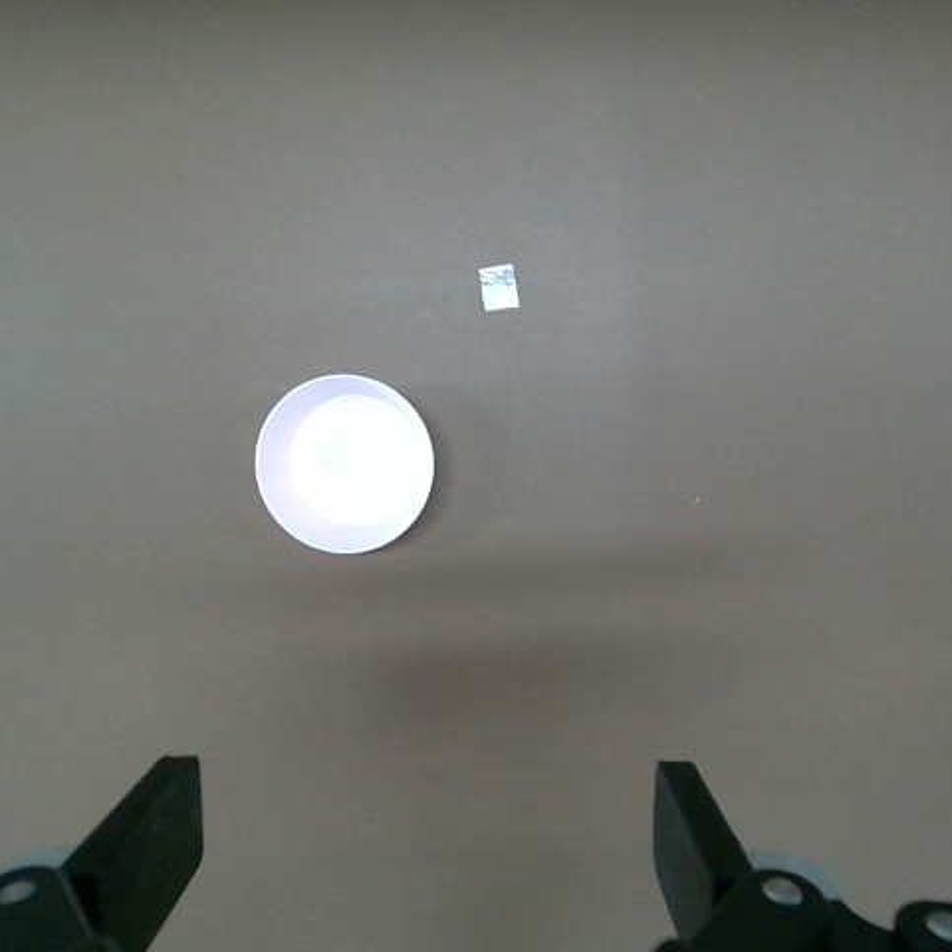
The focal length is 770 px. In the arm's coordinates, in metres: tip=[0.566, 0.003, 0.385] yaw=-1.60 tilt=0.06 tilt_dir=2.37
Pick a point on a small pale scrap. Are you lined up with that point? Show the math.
Small pale scrap: at (498, 278)
Spot straight below the gripper: (488, 500)
Gap right in the image: about 0.010 m
Gap up in the image: about 0.154 m
Image right, in the arm's axes = (cos(yaw), sin(yaw)) = (cos(-1.60), sin(-1.60)) = (-0.029, -1.000)
Image up, in the arm's axes = (-sin(yaw), cos(yaw)) = (1.000, -0.029)
Move = gap right * image right + gap up * image up = 0.010 * (-0.029, -1.000) + 0.154 * (1.000, -0.029) = (0.154, -0.014) m
Goal = tip + move = (0.566, 0.003) + (0.154, -0.014) = (0.720, -0.011) m
Distance to move = sqrt(0.154^2 + (-0.014)^2) = 0.155 m
Lined up (within 0.02 m)? 0.155 >= 0.02, so no
